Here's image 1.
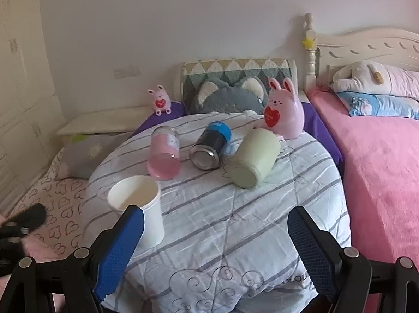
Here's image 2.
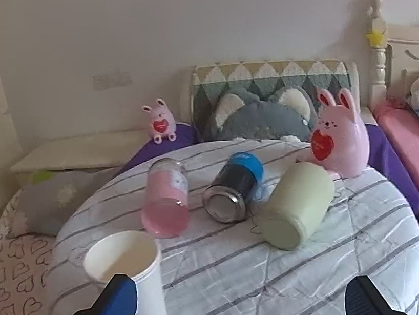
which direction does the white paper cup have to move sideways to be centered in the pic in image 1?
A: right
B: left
A
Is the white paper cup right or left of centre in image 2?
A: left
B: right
A
